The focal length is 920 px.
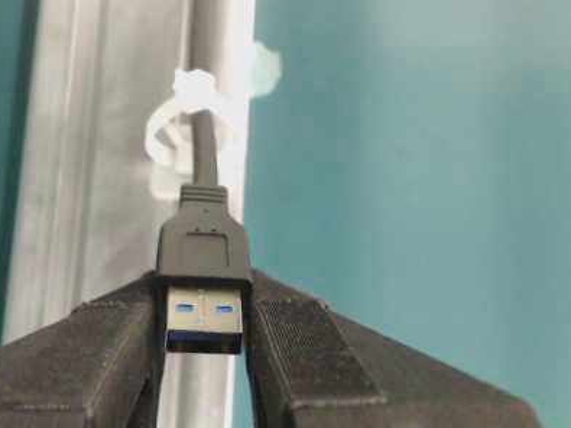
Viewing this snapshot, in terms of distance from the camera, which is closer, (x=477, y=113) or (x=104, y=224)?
(x=104, y=224)

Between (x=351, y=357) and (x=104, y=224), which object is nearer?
(x=351, y=357)

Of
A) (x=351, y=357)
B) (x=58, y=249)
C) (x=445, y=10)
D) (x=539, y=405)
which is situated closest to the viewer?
(x=351, y=357)

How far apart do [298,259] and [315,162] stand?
0.101ft

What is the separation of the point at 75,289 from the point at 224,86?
7.4 centimetres

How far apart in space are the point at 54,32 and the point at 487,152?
0.136m

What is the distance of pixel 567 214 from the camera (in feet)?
0.944

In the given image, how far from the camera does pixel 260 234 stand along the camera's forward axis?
10.74 inches

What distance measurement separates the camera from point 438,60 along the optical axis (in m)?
0.297

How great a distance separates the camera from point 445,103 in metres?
0.293

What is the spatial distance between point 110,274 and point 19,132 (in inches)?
2.43

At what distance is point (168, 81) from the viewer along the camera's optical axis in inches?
10.25

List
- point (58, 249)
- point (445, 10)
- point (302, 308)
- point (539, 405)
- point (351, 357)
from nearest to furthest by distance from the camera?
point (351, 357) < point (302, 308) < point (58, 249) < point (539, 405) < point (445, 10)

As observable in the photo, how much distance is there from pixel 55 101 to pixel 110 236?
42 millimetres

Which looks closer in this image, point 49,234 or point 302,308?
point 302,308

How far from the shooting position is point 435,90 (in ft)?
0.964

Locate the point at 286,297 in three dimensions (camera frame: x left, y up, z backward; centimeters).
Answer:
(0.0, -1.2, -13.4)

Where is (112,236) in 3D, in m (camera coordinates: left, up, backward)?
(0.046, -0.006, -0.242)

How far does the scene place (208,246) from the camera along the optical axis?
0.154 metres

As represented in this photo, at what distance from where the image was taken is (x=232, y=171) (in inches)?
9.83

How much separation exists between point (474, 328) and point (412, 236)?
0.107 ft

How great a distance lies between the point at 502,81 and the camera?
29.8 cm

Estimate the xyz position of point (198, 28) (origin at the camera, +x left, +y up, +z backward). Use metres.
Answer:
(0.025, 0.054, -0.270)
